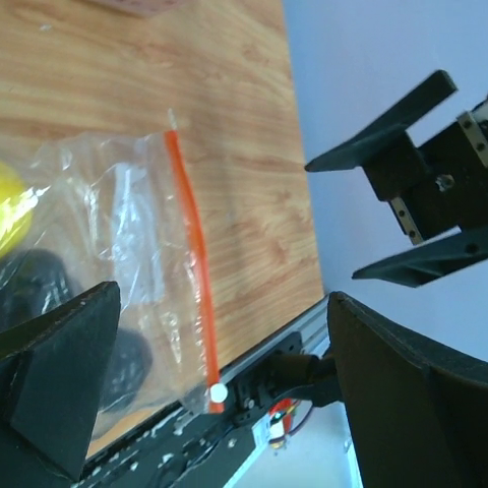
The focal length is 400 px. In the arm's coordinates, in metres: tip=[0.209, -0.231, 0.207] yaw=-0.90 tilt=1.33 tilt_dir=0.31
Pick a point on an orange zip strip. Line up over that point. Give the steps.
Orange zip strip: at (189, 205)
Where the gripper would land: (14, 313)
Error right in the image ≈ 0.113 m
Error up in the image ≈ 0.099 m
Image right, in the arm's axes = (cos(yaw), sin(yaw)) = (cos(-0.90), sin(-0.90)) = (0.622, -0.783)
Image up, in the arm's axes = (-sin(yaw), cos(yaw)) = (0.783, 0.622)
Move = error right · image right + error up · image up = 0.113 · (0.622, -0.783) + 0.099 · (0.783, 0.622) = (0.148, -0.027) m
Goal = tip + move = (0.209, -0.231) + (0.148, -0.027) = (0.357, -0.258) m
Length of the move = √(0.148² + (-0.027)²) = 0.150 m
Lined up to begin with (within 0.02 m)? 0.150 ≥ 0.02, so no
